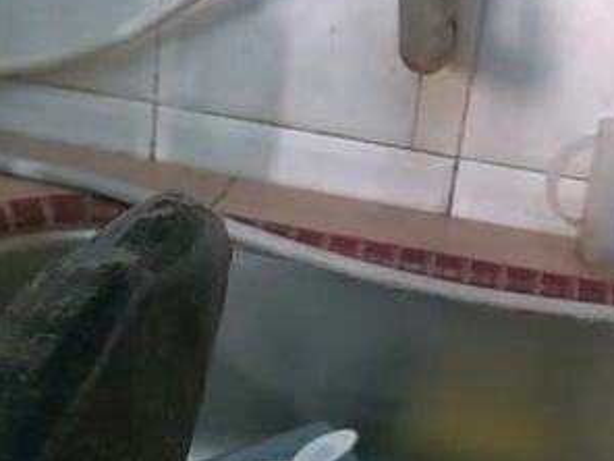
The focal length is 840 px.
Prompt: Which one is closer up, the spot at pixel (113, 302) or the spot at pixel (332, 364)? Use a full sentence.
Response: Comparing how far the spot at pixel (113, 302) and the spot at pixel (332, 364) are from the camera, the nearer is the spot at pixel (113, 302).

Prompt: Find the distance between the spot at pixel (154, 23) and the camera. Use cm. Use a full sentence.
Response: The distance between the lens and the spot at pixel (154, 23) is 49.1 cm.

Prompt: Could you tell me how far apart the spot at pixel (154, 23) and the spot at pixel (332, 364) really are (cm)? Use a full sentence.
Response: The spot at pixel (154, 23) and the spot at pixel (332, 364) sit about 21.8 cm from each other.

Prompt: Can you tell if the spot at pixel (227, 96) is more than 30 cm away from the camera? True or false?
Response: true

Prompt: Looking at this photo, what's the depth of the spot at pixel (57, 204) (cm)? Tell me briefly.
Response: The spot at pixel (57, 204) sits 46.2 cm from the camera.

